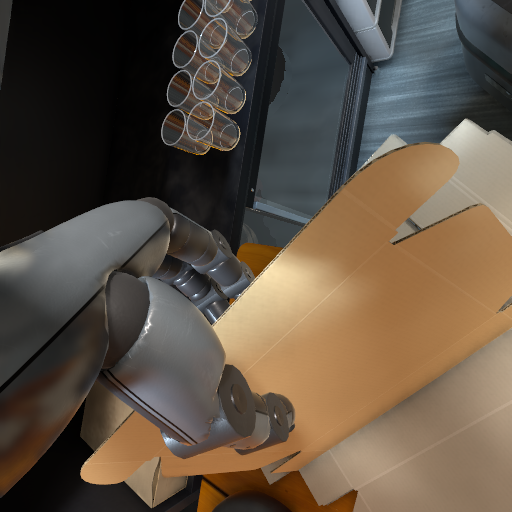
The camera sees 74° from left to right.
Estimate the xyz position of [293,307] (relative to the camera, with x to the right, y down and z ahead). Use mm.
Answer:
(18, 25, 166)

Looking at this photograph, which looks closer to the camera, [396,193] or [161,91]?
[396,193]

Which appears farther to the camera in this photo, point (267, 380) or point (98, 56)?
point (98, 56)

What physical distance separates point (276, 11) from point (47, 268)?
1.946 ft

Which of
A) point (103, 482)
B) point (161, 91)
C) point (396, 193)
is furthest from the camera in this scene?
point (161, 91)

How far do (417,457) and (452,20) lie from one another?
87.1 centimetres

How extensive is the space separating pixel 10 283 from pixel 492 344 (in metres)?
0.338

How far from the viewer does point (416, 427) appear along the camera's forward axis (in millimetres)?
315

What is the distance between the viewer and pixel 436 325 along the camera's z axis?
23.0 cm

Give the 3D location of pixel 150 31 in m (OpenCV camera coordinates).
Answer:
(-0.205, -0.436, 0.661)

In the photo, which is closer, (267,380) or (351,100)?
(267,380)

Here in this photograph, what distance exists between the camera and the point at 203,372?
0.092 m

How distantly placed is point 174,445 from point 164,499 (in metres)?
0.493

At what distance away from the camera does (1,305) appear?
0.059 metres

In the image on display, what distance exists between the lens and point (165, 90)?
62.0 cm

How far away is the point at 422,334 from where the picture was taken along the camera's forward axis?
23.3 centimetres

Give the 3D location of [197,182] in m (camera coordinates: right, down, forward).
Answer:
(-0.095, -0.119, 0.553)

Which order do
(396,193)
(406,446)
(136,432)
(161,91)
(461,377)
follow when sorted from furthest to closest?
(161,91), (406,446), (461,377), (136,432), (396,193)

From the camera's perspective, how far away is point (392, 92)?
31.95 inches

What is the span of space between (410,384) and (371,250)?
0.658ft

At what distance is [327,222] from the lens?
134 millimetres

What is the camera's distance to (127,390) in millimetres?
84

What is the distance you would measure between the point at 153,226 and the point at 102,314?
0.044 meters
